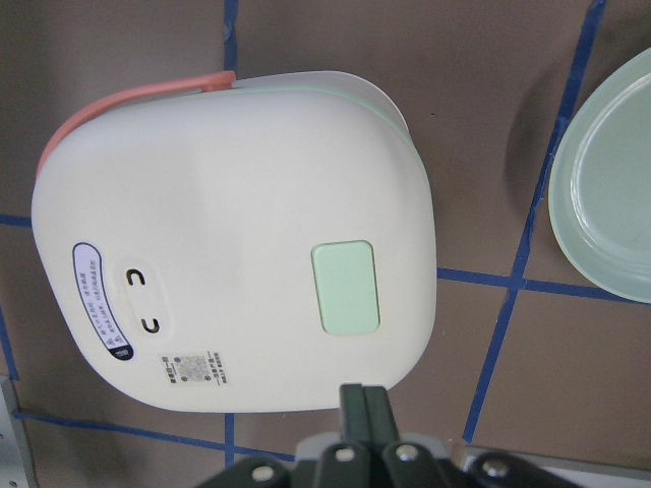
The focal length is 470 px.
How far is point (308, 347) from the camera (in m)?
0.215
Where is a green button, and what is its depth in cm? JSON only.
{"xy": [342, 264], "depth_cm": 19.6}
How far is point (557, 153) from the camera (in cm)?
32.2
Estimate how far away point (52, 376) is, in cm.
49.9
